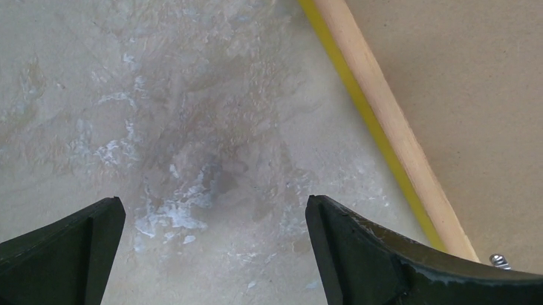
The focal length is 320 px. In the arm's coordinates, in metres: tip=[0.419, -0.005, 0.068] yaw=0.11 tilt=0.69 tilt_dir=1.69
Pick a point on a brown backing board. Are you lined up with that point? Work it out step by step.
Brown backing board: pixel (449, 21)
Where the gripper would land, going straight down: (220, 178)
Offset right in the image ≈ 0.135 m
Offset up in the image ≈ 0.095 m
Image right, in the arm's axes = (cos(yaw), sin(yaw)) = (cos(0.11), sin(0.11)) = (0.994, 0.110)
Image up, in the arm's axes = (-sin(yaw), cos(yaw)) = (-0.110, 0.994)
Move = offset right × image right + offset up × image up = 0.135 × (0.994, 0.110) + 0.095 × (-0.110, 0.994) = (0.124, 0.109) m
New position = tip + move = (0.419, -0.005) + (0.124, 0.109) = (0.543, 0.104) m
Length of the move = √(0.124² + 0.109²) = 0.165 m
Lined up (within 0.02 m)? 0.165 ≥ 0.02, so no
